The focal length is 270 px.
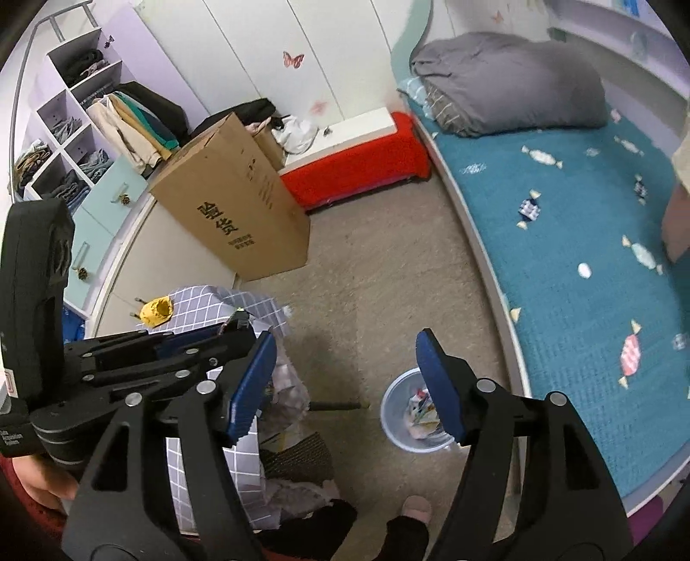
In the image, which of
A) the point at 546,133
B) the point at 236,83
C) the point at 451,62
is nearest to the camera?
the point at 546,133

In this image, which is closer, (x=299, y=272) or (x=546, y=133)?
(x=546, y=133)

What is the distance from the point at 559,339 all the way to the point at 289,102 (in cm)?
166.0

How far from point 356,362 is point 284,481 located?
58.5 cm

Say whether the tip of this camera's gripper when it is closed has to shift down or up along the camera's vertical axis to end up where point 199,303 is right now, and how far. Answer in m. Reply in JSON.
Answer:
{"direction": "down", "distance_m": 0.042}

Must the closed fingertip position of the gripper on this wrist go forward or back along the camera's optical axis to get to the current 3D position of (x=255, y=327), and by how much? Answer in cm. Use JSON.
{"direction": "forward", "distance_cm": 29.0}

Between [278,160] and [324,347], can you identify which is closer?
[324,347]

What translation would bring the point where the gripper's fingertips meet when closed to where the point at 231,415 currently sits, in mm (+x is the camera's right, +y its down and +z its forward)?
(-37, 10, -62)

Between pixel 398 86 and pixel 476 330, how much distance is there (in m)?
1.322

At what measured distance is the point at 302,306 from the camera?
1.287 metres

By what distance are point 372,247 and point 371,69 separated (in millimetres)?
1024

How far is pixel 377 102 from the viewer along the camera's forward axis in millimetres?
1369

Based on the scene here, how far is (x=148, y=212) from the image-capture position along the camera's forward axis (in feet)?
3.163

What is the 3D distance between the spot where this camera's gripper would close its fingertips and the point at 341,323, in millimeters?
1050

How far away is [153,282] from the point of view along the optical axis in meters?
0.936

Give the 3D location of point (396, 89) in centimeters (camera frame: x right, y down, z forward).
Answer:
(28.3, -101.5, 127.3)

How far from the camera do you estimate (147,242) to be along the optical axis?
0.939 meters

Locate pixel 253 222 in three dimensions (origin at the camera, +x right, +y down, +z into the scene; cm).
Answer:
(-44.1, -20.3, 118.0)

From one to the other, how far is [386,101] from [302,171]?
26.58 inches

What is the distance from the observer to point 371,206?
4.910ft

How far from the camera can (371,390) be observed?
36.95 inches

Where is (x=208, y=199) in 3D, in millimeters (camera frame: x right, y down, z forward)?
(-610, -293, 1032)

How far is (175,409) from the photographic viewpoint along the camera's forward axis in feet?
0.215

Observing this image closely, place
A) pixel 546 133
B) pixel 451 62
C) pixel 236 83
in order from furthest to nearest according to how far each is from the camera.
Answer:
pixel 236 83, pixel 451 62, pixel 546 133

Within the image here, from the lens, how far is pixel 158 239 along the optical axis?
100.3 centimetres

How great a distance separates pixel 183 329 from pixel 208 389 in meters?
0.508

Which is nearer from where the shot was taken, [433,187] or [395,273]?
[395,273]
